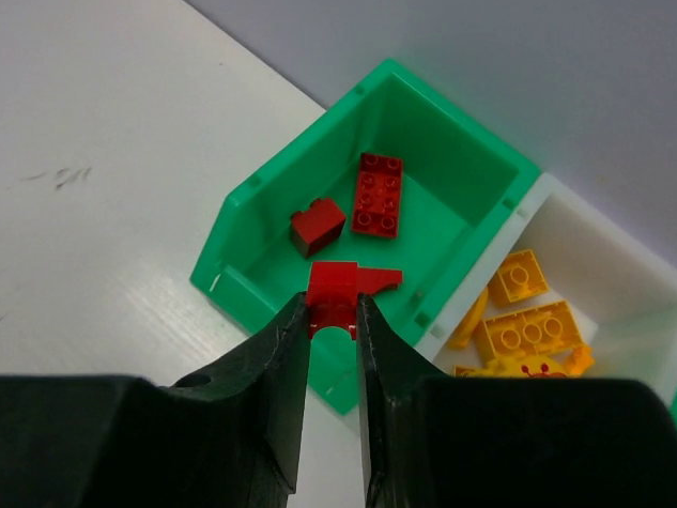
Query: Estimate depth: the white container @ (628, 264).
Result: 24.5 cm from the camera.
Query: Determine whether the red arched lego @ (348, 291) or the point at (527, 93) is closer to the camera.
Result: Pretty sure it's the red arched lego @ (348, 291).
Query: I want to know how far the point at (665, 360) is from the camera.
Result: 21.9 cm, roughly.
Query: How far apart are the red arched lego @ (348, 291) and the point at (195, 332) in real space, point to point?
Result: Best guess: 16.1 cm.
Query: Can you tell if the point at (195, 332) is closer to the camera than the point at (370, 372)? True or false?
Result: false
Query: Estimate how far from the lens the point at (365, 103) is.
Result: Around 25.7 cm.
